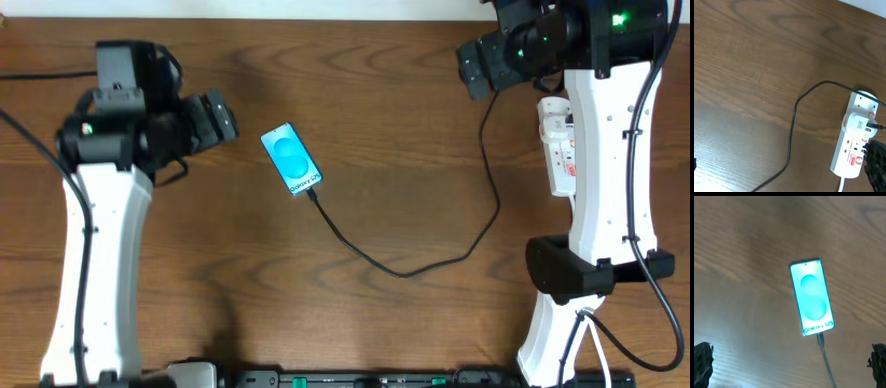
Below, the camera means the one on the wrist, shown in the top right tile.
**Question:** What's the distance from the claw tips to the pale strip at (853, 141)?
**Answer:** 14.6 inches.

